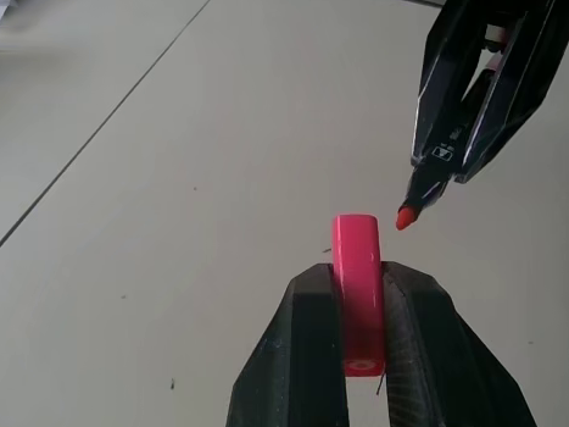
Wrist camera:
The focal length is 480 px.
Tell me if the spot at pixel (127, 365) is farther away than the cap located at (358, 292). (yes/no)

yes

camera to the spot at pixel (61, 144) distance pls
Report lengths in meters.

It's about 0.287 meters away.

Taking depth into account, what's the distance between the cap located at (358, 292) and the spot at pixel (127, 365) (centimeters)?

It comes to 13.0 centimeters.

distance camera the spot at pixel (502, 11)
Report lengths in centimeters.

Its depth is about 14.0 centimeters.

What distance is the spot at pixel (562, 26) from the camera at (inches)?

Its depth is about 5.2 inches.

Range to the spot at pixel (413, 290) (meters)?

0.079 meters or so.

